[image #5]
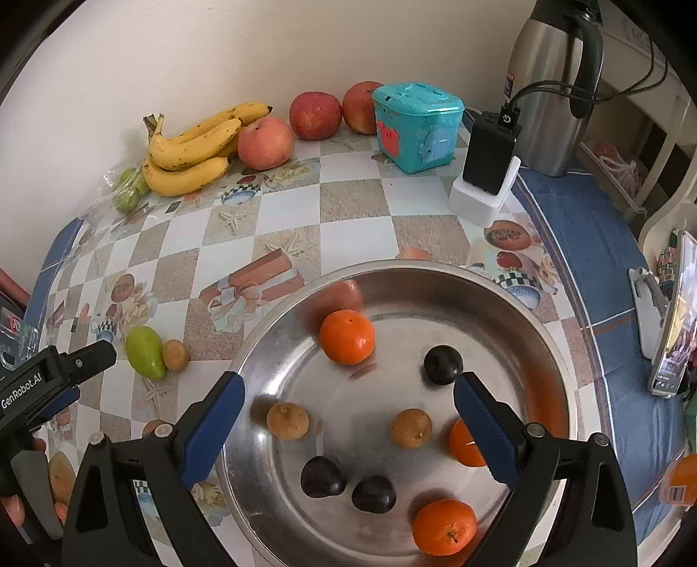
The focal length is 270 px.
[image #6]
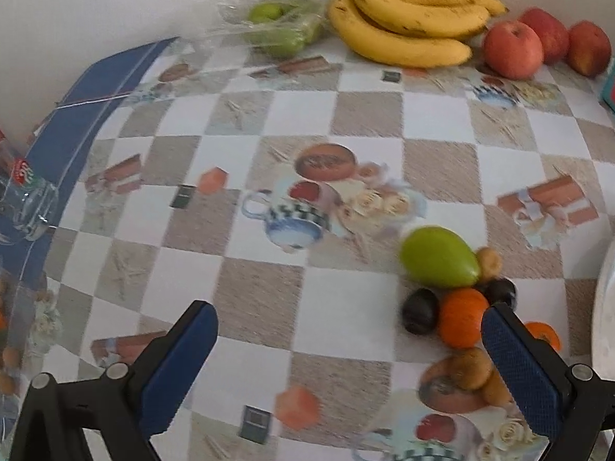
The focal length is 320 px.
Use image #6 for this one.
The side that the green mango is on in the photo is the right.
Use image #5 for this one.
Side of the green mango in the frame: left.
